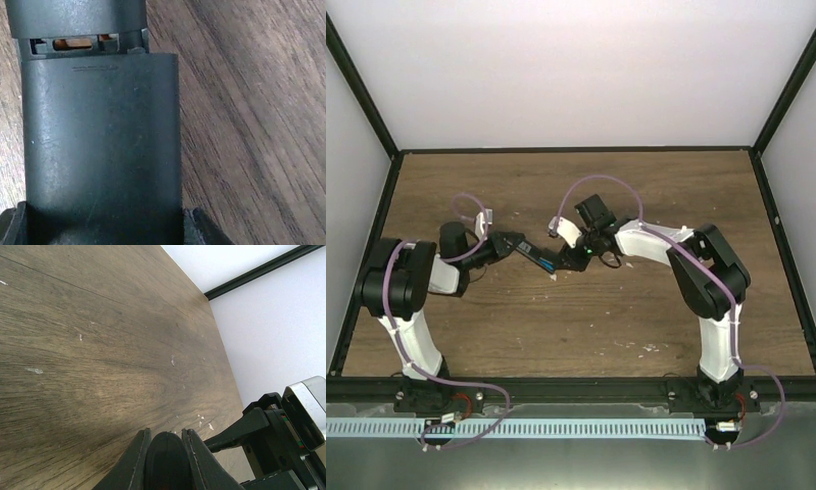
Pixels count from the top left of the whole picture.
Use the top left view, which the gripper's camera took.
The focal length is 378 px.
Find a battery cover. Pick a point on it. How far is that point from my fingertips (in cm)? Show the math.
Where the fingertips would meet: pixel (123, 232), depth ≈ 9.5 cm
Battery cover: pixel (103, 155), depth ≈ 8.8 cm
Ahead = object depth − fingertip depth = 8.8 − 9.5 = -0.7 cm
Right of the fingertips ≈ -0.5 cm
Down from the fingertips ≈ -2.1 cm
Distance = √(ahead² + right² + down²) = √((-0.7)² + (-0.5)² + (-2.1)²) = 2.3 cm
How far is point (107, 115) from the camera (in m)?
0.088
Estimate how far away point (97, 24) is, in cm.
9.2
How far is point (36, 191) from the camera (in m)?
0.092
